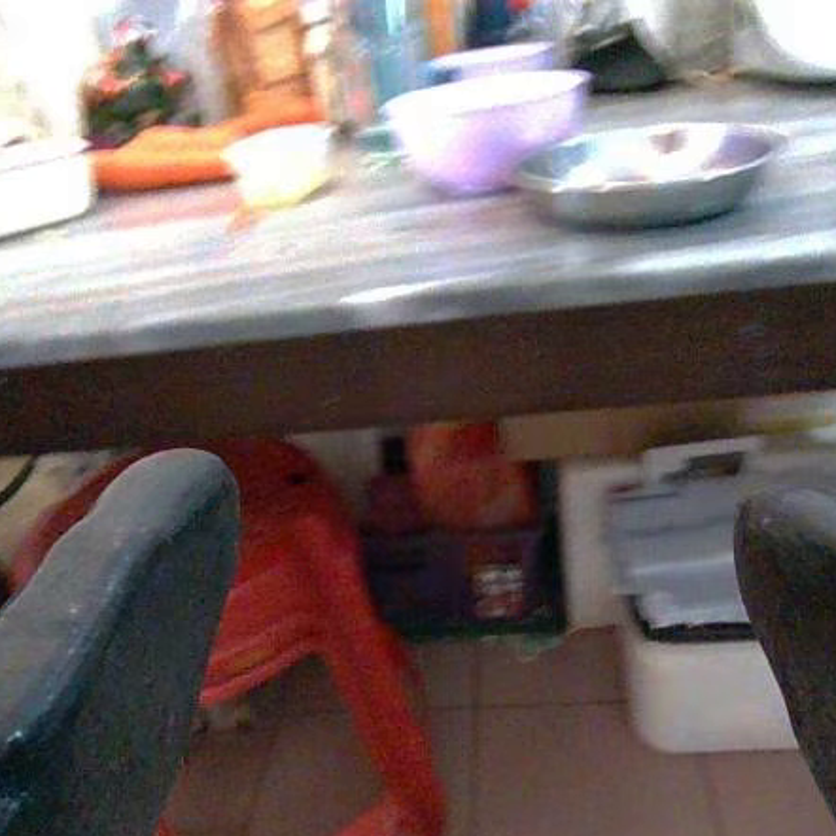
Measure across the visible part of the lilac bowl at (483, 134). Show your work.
Actual size ≈ 12.9 cm
Edges: (406, 151), (580, 114)
Size in the image = √((580 − 406)² + (151 − 114)²) = 178 px
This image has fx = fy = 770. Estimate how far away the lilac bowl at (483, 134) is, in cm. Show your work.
Depth = focal length × actual size / size in the image = 770 × 12.9 / 178 = 55.8 cm
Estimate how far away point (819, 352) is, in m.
0.40
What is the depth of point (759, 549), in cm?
9.7
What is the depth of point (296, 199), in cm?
61.6
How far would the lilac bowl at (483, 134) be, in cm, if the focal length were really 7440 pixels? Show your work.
Depth = focal length × actual size / size in the image = 7440 × 12.9 / 178 = 539.2 cm
